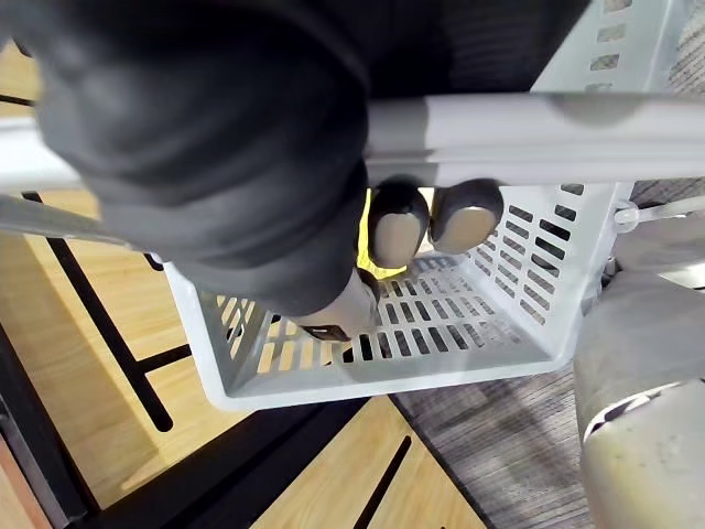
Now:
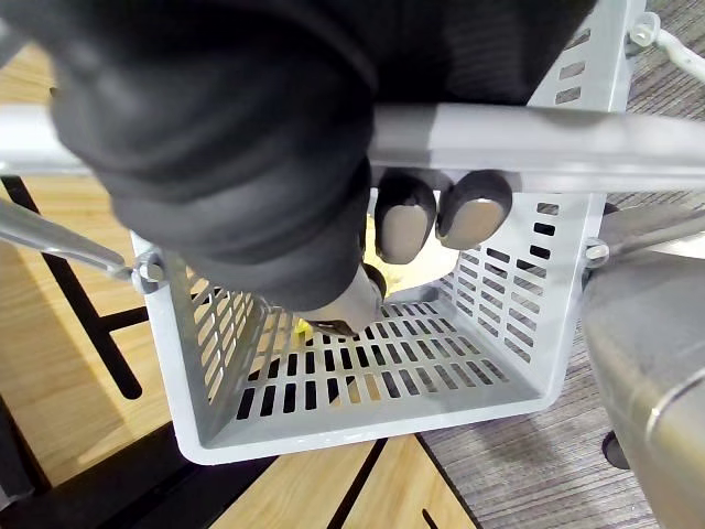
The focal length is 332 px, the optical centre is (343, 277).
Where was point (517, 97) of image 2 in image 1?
on the gripper
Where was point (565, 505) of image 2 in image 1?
[591, 519]
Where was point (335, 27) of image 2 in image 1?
on the gripper
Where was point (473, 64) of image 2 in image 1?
on the gripper
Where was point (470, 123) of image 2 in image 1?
moved
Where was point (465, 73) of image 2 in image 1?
on the gripper
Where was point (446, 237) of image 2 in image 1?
on the gripper
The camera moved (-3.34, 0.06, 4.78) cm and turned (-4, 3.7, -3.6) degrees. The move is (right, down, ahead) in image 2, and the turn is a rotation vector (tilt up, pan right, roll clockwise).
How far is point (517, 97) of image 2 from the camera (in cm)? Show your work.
Match in image 1: it moves with the camera, so can't triangulate
Depth ≈ 7.4 cm
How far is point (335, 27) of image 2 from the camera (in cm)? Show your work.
Match in image 1: it moves with the camera, so can't triangulate
Depth ≈ 4.7 cm
